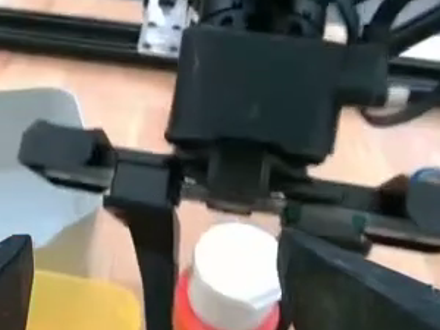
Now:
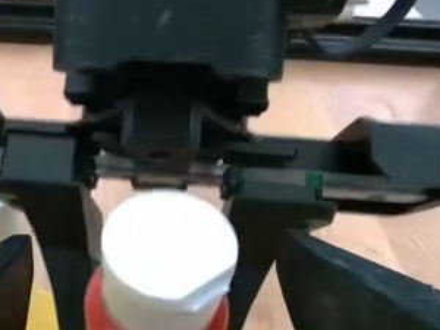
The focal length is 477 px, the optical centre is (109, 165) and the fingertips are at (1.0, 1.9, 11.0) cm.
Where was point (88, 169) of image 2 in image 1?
[175, 191]
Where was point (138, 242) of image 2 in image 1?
[222, 259]
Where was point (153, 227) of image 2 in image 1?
[234, 246]
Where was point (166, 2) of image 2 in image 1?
[255, 100]
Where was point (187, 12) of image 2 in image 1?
[268, 107]
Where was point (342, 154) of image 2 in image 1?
[383, 201]
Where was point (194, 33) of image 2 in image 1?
[271, 122]
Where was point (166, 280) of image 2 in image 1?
[237, 286]
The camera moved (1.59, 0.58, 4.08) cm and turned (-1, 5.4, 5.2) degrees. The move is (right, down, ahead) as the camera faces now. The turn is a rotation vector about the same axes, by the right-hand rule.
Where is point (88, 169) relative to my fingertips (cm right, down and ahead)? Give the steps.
Same point in image 1: (175, 191)
Lens distortion: small
Without the rotation = (175, 191) rotated by (1, -5.4, -5.2) degrees = (131, 178)
Parallax in x = 131 - 88 = 43 px
Pixels from centre = 131 - 109 = 22 px
Depth = (focal length * move right - pixels from centre * move ahead) / parallax = (477 * 1.59 - 22 * 4.08) / 43 = (758.43 - 89.76) / 43 = 668.67 / 43 = 15.6 cm
Right of the camera = (x - centre x) * depth / focal length = (88 - 109) * 15.6 / 477 = -0.7 cm
Down from the camera = (y - centre y) * depth / focal length = (169 - 165) * 15.6 / 477 = 0.1 cm
From the fingertips = (right, down, depth) - fingertips = (-0.7, 0.1, 15.6) - (1.0, 1.9, 11.0) = (-1.7, -1.8, 4.6) cm
Between the fingers? no
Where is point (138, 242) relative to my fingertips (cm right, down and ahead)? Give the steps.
Same point in image 1: (222, 259)
Lens distortion: small
Without the rotation = (222, 259) rotated by (1, -5.4, -5.2) degrees = (183, 240)
Parallax in x = 183 - 138 = 45 px
Pixels from centre = 183 - 109 = 74 px
Depth = (focal length * move right - pixels from centre * move ahead) / parallax = (477 * 1.59 - 74 * 4.08) / 45 = (758.43 - 301.92) / 45 = 456.51 / 45 = 10.1 cm
Right of the camera = (x - centre x) * depth / focal length = (138 - 109) * 10.1 / 477 = 0.6 cm
Down from the camera = (y - centre y) * depth / focal length = (242 - 165) * 10.1 / 477 = 1.6 cm
From the fingertips = (right, down, depth) - fingertips = (0.6, 1.6, 10.1) - (1.0, 1.9, 11.0) = (-0.4, -0.3, -0.9) cm
Between the fingers? yes
